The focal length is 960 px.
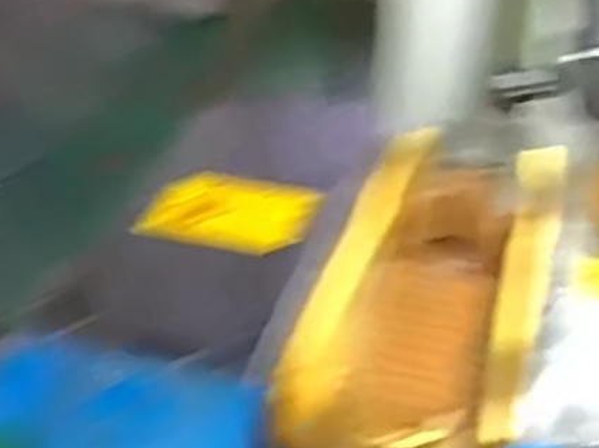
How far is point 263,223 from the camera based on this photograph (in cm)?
82.7

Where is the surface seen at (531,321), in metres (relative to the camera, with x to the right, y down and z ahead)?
(0.178, 0.075, 0.728)

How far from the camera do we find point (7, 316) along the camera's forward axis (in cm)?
144.7

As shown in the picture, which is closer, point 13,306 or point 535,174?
point 535,174

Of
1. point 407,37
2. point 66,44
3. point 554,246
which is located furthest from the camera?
point 66,44

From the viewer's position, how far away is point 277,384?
67.7 cm

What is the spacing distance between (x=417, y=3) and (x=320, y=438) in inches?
20.93

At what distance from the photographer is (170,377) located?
0.642 meters

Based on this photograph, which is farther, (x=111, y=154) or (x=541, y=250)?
(x=111, y=154)

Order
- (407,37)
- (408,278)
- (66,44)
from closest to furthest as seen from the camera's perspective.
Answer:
(408,278)
(407,37)
(66,44)

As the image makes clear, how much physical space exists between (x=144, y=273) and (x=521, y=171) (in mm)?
716

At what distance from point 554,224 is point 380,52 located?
1.128 feet

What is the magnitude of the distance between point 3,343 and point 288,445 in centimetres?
89.5

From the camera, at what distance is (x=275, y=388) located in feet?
2.208

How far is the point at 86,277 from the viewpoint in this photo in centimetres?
147.2

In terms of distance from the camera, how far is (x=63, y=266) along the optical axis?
1469mm

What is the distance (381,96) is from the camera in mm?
1085

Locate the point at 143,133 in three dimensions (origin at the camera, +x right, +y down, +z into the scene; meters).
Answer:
(-0.231, -0.134, 1.434)

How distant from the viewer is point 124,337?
4.902 ft

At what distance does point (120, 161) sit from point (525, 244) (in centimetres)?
78.7

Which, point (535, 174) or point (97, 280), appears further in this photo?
point (97, 280)

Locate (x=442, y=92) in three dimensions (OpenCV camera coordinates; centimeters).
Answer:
(15.6, -14.4, 104.0)

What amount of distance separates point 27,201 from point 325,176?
0.452 meters
